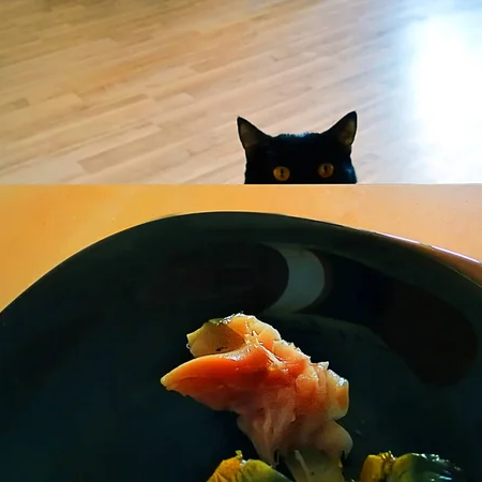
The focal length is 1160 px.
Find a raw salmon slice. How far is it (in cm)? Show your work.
Pixel: (266, 389)
Edges: (189, 340), (351, 442)
Size in the image = sqrt((351 - 189)^2 + (442 - 340)^2) = 191 px
Real size: about 7.0 cm
Depth = focal length * real size / size in the image = 1160 * 7.0 / 191 = 42.5 cm
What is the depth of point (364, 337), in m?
0.446
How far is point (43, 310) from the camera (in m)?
0.442
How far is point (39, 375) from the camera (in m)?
0.432
